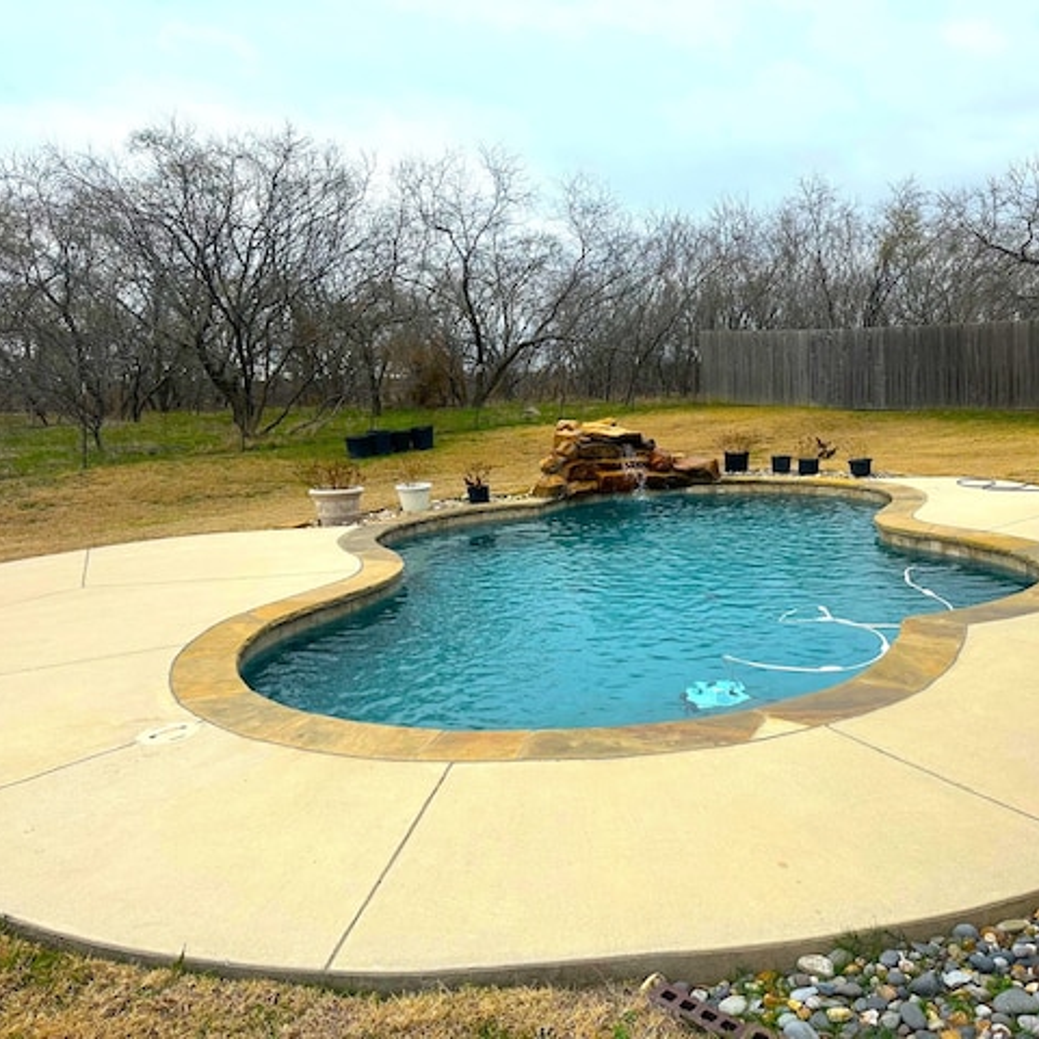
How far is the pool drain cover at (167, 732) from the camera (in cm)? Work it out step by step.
Endpoints: (135, 741), (198, 726)
True size ~ 25.0 cm
Apparent size = sqrt((198 - 135)**2 + (741 - 726)**2) = 65 px
Focal length ~ 860 px
Distance from the camera = focal length * true size / apparent size = 860 * 25.0 / 65 = 330.8 cm
